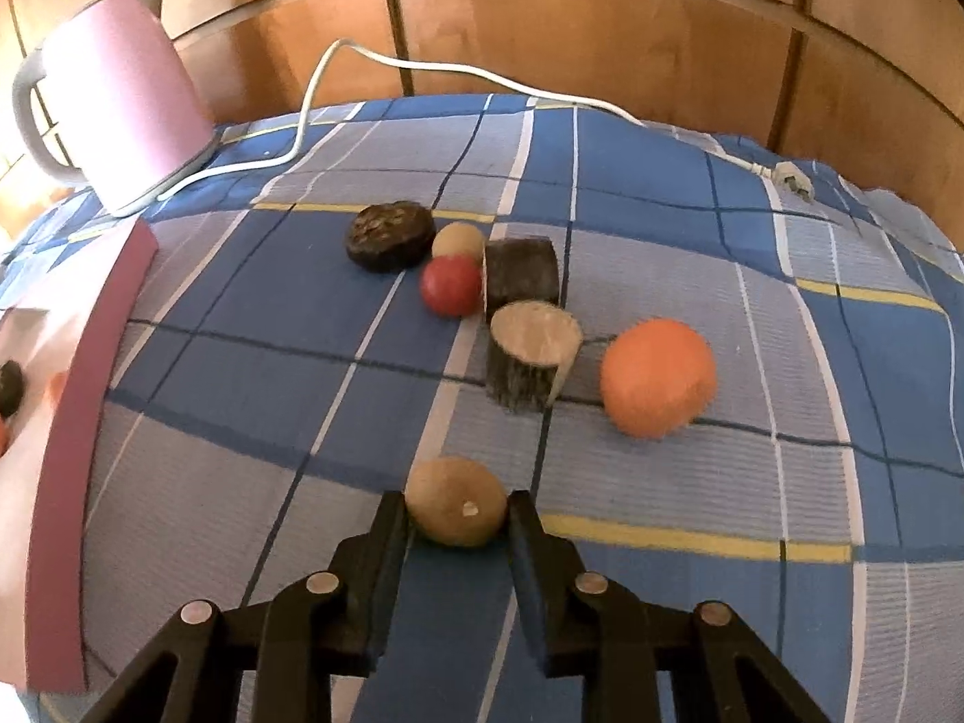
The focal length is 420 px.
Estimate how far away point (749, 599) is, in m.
0.10
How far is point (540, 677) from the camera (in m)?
0.09
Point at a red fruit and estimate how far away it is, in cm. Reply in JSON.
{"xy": [451, 284], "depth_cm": 16.1}
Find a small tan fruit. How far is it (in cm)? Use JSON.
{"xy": [458, 241], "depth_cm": 17.5}
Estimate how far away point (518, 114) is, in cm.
28.1
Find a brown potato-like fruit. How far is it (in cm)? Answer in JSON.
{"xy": [456, 510], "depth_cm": 10.5}
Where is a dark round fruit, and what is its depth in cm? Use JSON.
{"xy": [389, 236], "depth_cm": 18.0}
